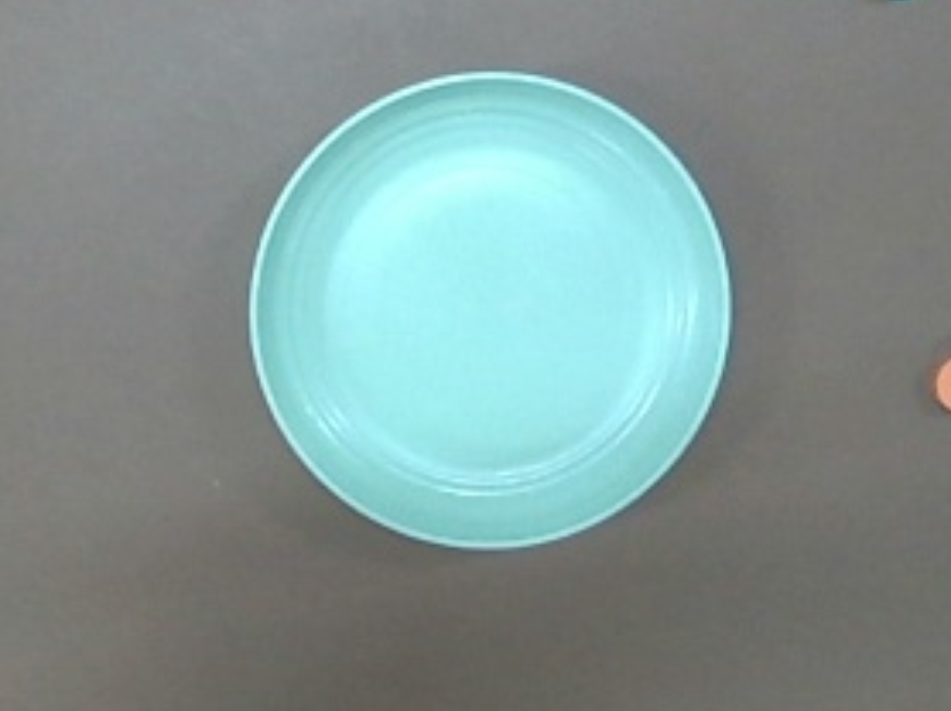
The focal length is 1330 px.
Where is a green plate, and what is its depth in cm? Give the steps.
Location: (487, 288)
Opposite edges: (321, 478), (660, 140)
Apparent size = √((660 - 321)² + (478 - 140)²) = 479 px
Real size ≈ 19.7 cm
Depth = focal length × real size / apparent size = 1330 × 19.7 / 479 = 54.7 cm
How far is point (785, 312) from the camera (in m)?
0.566
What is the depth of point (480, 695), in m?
0.584
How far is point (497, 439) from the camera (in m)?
0.565
